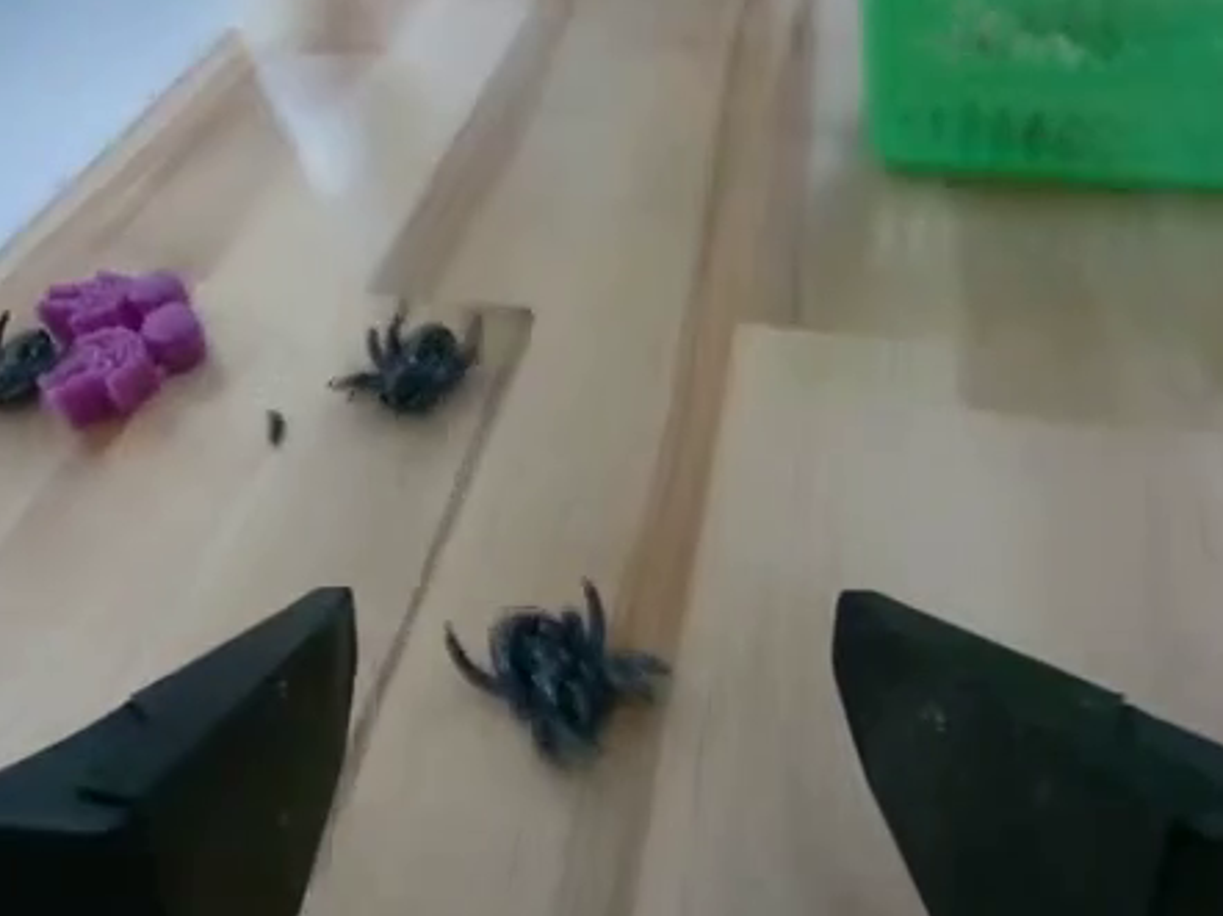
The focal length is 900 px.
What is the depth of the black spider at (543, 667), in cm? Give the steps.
True span ≈ 2.2 cm
Edge pixels: (507, 704), (605, 606)
Apparent span = √((605 − 507)² + (704 − 606)²) = 139 px
Distance from the camera = focal length × true span ÷ apparent span = 900 × 2.2 ÷ 139 = 14.2 cm
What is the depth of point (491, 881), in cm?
12.0
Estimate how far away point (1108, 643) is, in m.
0.13
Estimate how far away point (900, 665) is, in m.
0.09
